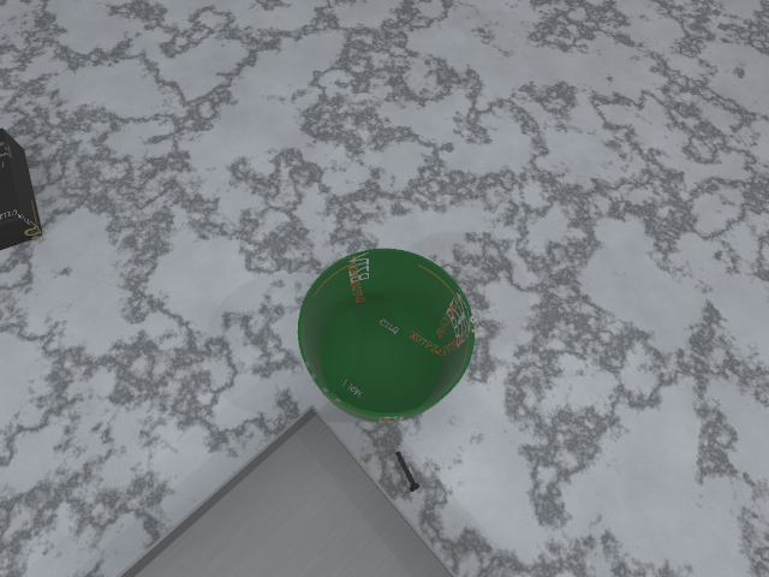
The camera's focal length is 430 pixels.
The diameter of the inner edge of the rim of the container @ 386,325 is 9.1 cm.
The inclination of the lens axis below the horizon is 65°.
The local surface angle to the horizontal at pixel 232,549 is 0°.
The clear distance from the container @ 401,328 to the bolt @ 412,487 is 1.8 cm.
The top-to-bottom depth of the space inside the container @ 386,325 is 6.2 cm.
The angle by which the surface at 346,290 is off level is 84°.
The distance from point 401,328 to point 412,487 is 9.9 cm.
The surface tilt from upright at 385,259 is 1°.
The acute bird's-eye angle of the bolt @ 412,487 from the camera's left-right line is 63°.
